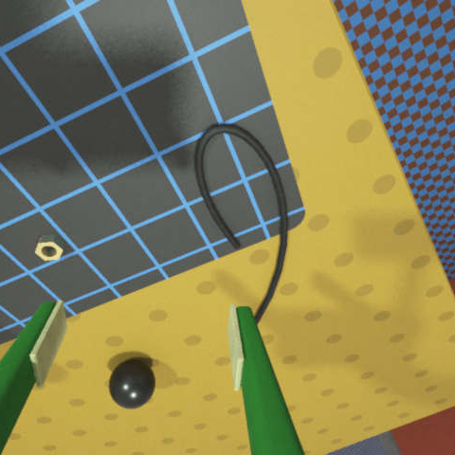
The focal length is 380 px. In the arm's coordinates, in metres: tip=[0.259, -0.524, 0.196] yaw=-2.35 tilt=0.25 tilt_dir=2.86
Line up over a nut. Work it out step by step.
Nut: at (47, 251)
Where the gripper would land: (143, 165)
Error right in the picture ≈ -0.070 m
Error up in the picture ≈ -0.063 m
Picture right, in the arm's axes = (cos(yaw), sin(yaw)) = (cos(-2.35), sin(-2.35)) = (-0.703, -0.711)
Picture up, in the arm's axes = (-sin(yaw), cos(yaw)) = (0.711, -0.703)
Move = error right × picture right + error up × picture up = -0.070 × (-0.703, -0.711) + (-0.063) × (0.711, -0.703) = (0.004, 0.094) m
Target = tip + move = (0.259, -0.524) + (0.004, 0.094) = (0.263, -0.430) m
Length of the move = √(0.004² + 0.094²) = 0.094 m
Already lined up (within 0.02 m)? 0.094 ≥ 0.02, so no
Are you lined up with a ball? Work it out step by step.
Ball: at (132, 384)
Where the gripper would land: (143, 165)
Error right in the picture ≈ -0.021 m
Error up in the picture ≈ -0.198 m
Picture right, in the arm's axes = (cos(yaw), sin(yaw)) = (cos(-2.35), sin(-2.35)) = (-0.703, -0.711)
Picture up, in the arm's axes = (-sin(yaw), cos(yaw)) = (0.711, -0.703)
Move = error right × picture right + error up × picture up = -0.021 × (-0.703, -0.711) + (-0.198) × (0.711, -0.703) = (-0.126, 0.154) m
Target = tip + move = (0.259, -0.524) + (-0.126, 0.154) = (0.133, -0.370) m
Length of the move = √((-0.126)² + 0.154²) = 0.199 m
Lined up (within 0.02 m)? 0.199 ≥ 0.02, so no
